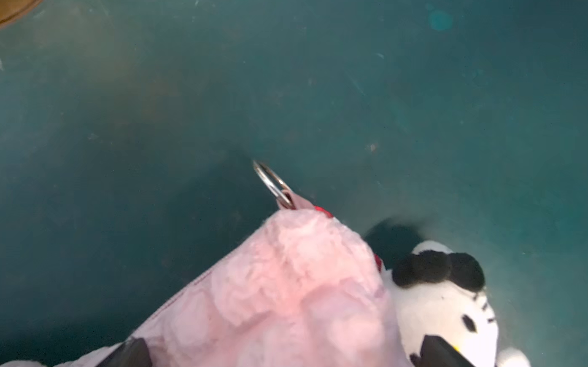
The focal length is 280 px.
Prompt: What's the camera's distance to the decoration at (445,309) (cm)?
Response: Close to 11.8 centimetres.

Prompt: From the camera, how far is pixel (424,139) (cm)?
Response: Pixel (424,139) sits about 15.7 centimetres away.

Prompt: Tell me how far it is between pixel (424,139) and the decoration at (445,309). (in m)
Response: About 0.081 metres, straight-line.

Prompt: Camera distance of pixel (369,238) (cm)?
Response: Roughly 15.3 centimetres from the viewpoint.

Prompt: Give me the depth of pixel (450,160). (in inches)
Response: 6.1 inches, roughly.

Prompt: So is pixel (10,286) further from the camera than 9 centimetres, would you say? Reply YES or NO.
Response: YES

